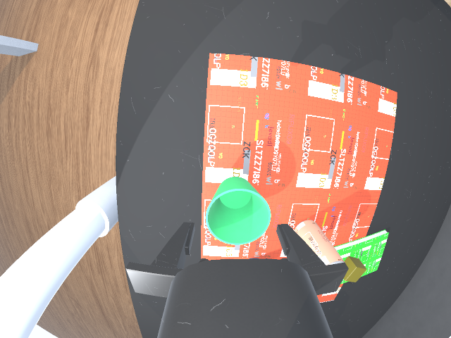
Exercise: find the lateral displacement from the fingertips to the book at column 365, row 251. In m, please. Right: 0.328 meters.
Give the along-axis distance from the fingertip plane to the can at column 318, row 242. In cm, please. ~12.2 centimeters.
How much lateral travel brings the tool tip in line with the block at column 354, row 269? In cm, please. Right: 27.2 centimeters.
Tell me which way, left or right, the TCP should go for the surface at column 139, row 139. Left.
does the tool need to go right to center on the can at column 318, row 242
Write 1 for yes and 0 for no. 1
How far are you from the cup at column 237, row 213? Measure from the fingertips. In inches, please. ~8.2 inches.
